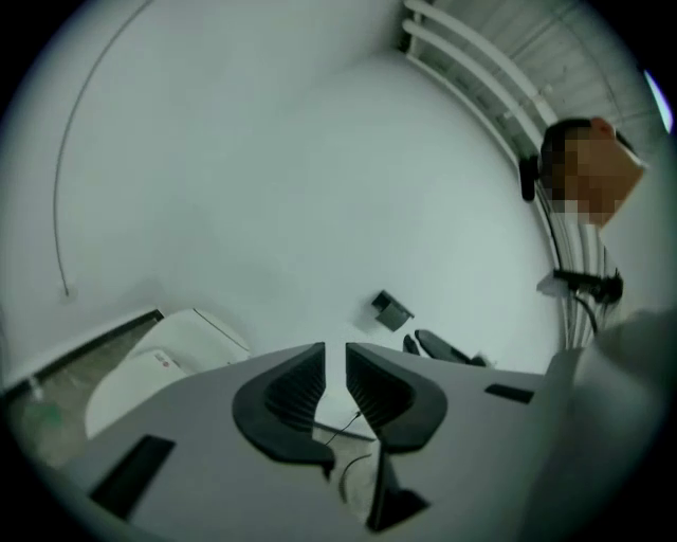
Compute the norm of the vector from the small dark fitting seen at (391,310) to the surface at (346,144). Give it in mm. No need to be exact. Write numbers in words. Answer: Eight hundred fifty-nine millimetres
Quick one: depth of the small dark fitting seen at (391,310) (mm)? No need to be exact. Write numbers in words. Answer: Seven hundred two millimetres
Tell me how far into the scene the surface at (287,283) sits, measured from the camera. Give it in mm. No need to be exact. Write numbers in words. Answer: Seven hundred thirty-eight millimetres
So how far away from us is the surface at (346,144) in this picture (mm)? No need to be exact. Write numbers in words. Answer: Six hundred ninety-six millimetres
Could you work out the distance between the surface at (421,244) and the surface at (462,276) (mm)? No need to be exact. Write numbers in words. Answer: Three hundred fifty-three millimetres
